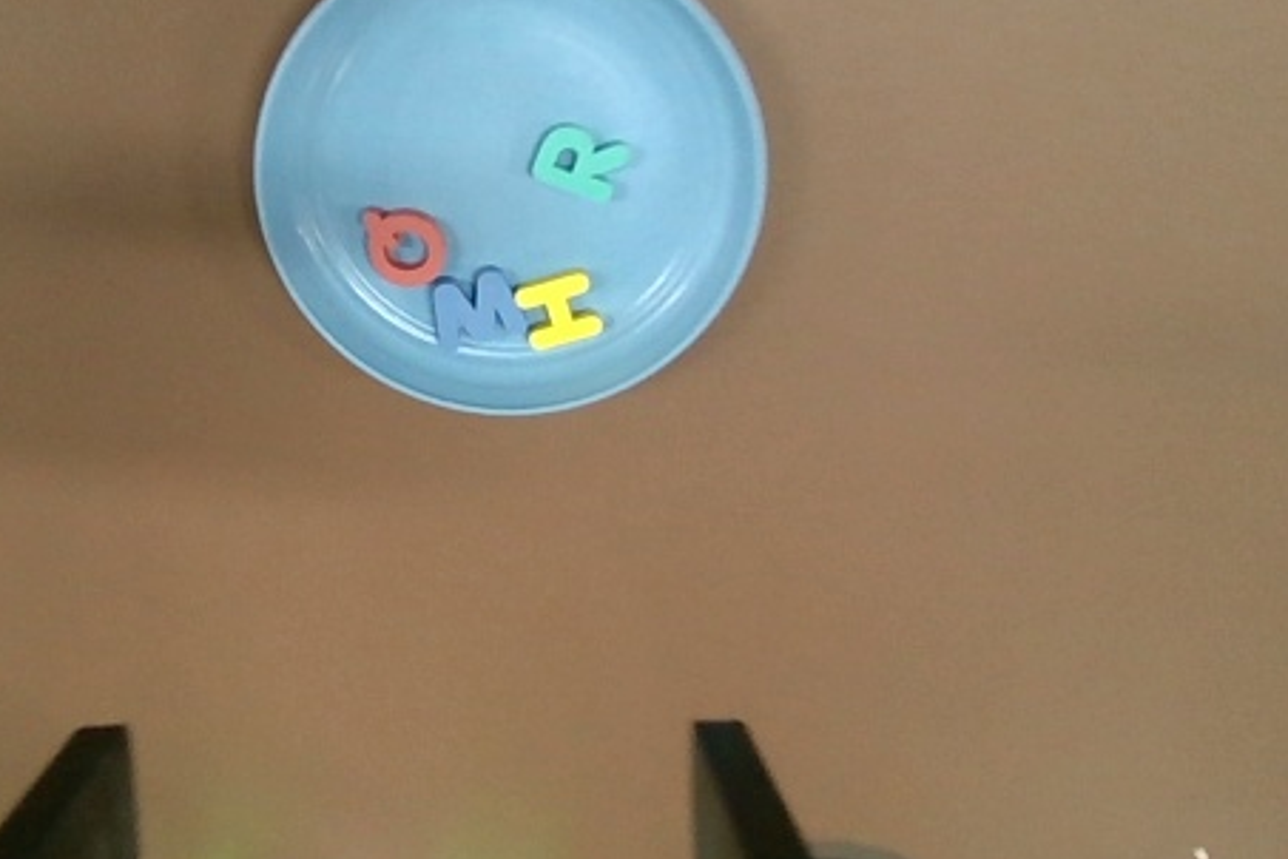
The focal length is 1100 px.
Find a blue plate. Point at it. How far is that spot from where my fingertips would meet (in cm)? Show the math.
Where the fingertips would meet: at (414, 749), depth ≈ 16.4 cm
Blue plate: at (484, 38), depth ≈ 42.4 cm
Forward = object depth - fingertip depth = 42.4 - 16.4 = 26.0 cm
Right of the fingertips ≈ 1.0 cm
Down from the fingertips ≈ -17.9 cm
Straight-line distance = √(forward² + right² + down²) = √(26.0² + 1.0² + (-17.9)²) = 31.6 cm
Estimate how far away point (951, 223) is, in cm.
44.9
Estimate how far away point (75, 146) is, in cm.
45.2
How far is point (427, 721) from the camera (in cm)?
57.7
